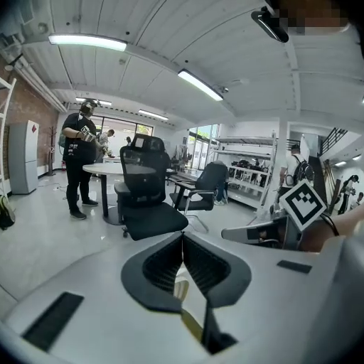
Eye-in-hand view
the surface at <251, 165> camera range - 96.3 inches
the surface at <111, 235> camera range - 40.5 inches
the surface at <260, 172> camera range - 85.4 inches
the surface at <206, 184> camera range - 55.6 inches
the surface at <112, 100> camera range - 106.5 inches
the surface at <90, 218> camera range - 47.1 inches
